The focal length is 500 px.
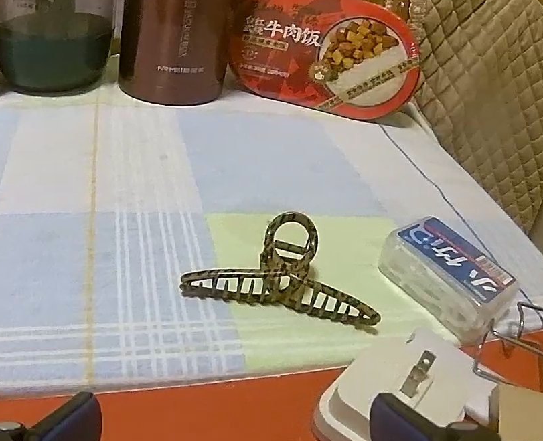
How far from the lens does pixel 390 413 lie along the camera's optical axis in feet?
0.393

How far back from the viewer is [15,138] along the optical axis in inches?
14.79

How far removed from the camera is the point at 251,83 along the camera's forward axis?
1.742 feet

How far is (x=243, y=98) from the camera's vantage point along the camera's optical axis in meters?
0.524

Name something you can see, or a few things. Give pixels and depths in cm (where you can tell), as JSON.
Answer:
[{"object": "red meal tray", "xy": [331, 49], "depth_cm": 51.2}, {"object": "brown thermos", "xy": [177, 9], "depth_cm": 43.2}, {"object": "adapter", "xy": [398, 391]}, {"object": "green jar", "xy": [56, 16], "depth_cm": 41.3}]

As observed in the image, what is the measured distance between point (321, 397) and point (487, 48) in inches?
23.63

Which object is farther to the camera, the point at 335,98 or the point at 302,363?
the point at 335,98

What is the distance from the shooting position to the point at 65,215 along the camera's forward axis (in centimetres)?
30.8

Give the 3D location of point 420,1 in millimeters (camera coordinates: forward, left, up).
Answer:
(567, -188, 277)

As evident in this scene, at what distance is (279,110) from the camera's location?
514 mm

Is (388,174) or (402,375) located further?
(388,174)

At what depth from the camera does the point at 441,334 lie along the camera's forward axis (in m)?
0.291

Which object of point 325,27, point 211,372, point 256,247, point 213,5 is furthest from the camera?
point 325,27

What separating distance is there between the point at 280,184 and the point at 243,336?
164 mm

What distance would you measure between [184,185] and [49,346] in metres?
0.173

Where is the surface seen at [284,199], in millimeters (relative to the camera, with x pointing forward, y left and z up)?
(377, -10, 16)

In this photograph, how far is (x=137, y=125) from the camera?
0.430 meters

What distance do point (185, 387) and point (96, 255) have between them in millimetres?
104
